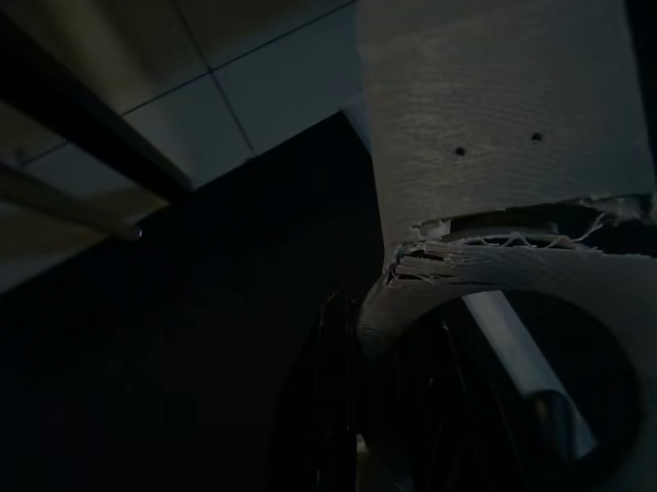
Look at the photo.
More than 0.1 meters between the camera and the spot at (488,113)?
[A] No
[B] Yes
A
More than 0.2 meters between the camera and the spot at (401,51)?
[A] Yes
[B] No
B
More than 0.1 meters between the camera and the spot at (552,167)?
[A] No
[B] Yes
A
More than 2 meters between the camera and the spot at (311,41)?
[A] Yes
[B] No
B
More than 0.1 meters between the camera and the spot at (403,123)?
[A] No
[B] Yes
A
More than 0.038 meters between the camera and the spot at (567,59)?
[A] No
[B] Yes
B
